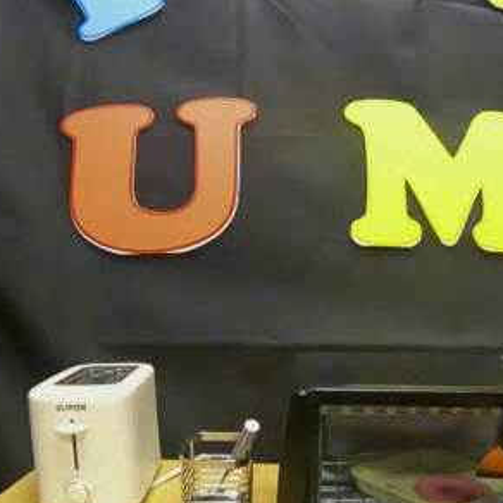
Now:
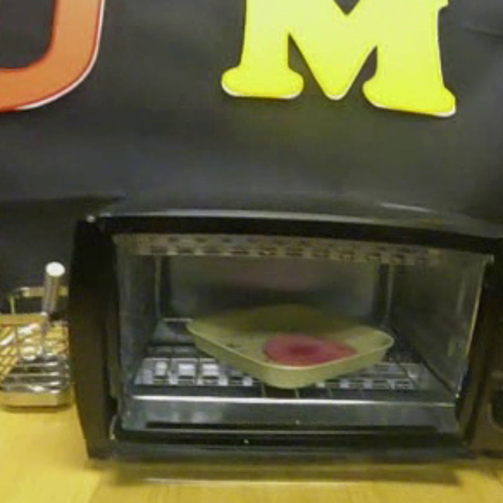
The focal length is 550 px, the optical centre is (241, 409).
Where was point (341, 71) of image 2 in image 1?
[453, 216]
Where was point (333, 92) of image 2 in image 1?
[447, 238]
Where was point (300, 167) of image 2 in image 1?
[424, 315]
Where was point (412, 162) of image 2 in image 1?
out of view
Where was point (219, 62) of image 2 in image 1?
[347, 211]
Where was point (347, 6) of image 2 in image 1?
[452, 147]
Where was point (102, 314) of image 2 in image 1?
[305, 468]
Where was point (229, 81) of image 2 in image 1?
[358, 231]
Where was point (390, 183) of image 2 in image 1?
[500, 322]
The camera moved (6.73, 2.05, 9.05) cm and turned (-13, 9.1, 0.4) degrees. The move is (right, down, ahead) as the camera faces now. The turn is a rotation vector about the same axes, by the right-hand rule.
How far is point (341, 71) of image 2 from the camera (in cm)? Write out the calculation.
Match in image 1: (453, 216)
Lens distortion: too large to triangulate
Depth by eye ≈ 59.1 cm
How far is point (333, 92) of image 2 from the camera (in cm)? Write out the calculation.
Match in image 1: (447, 238)
Lens distortion: too large to triangulate
Depth by eye ≈ 60.4 cm
